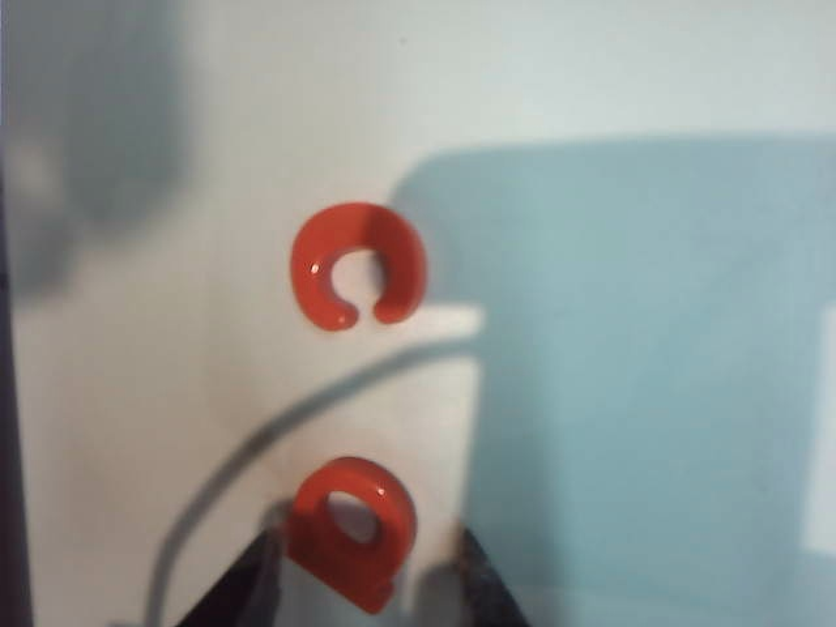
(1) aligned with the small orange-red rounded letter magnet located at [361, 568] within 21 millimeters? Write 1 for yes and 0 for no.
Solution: 1
